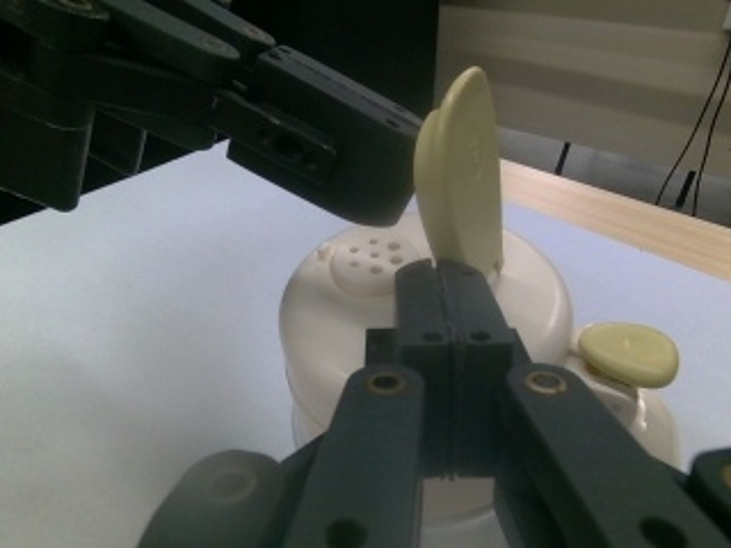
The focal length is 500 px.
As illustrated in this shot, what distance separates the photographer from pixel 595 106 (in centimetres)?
131.0

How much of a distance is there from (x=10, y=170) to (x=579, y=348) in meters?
0.132

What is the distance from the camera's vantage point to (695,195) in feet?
4.476

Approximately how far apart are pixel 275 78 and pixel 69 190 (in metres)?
0.052

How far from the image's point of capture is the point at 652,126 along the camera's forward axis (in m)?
1.243

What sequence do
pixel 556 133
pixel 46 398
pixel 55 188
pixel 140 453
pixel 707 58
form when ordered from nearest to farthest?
pixel 55 188 < pixel 140 453 < pixel 46 398 < pixel 707 58 < pixel 556 133

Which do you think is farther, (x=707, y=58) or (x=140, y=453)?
(x=707, y=58)

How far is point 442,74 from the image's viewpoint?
5.151 feet

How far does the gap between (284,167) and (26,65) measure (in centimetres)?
4.6

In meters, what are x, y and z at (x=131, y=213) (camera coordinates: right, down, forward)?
(-0.189, -0.049, 0.411)

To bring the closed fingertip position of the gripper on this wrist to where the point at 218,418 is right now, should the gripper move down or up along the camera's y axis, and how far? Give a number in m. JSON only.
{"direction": "down", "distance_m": 0.063}

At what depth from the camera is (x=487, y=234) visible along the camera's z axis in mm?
115

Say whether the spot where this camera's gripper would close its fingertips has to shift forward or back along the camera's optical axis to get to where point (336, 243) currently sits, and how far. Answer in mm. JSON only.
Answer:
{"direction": "forward", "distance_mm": 21}

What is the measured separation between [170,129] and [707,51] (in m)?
1.375

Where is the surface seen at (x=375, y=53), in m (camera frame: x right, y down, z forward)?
(0.025, -0.497, 1.116)

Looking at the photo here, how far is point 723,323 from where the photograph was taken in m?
0.260

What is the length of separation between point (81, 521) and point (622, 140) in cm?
144.4

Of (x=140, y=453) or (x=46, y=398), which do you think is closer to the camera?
(x=140, y=453)

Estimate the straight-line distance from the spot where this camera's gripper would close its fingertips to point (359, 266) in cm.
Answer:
1.9

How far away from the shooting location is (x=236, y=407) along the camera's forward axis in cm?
24.6

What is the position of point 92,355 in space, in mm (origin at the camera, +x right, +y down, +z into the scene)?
(-152, 45, 284)

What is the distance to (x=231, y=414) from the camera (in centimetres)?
24.3

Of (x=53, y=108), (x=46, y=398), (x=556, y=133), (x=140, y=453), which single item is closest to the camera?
(x=53, y=108)

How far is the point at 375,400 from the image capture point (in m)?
0.061

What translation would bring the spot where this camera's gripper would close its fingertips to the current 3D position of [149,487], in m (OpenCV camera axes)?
(-0.106, 0.085, 0.104)

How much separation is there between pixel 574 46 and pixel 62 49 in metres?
1.447

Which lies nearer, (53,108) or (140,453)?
(53,108)
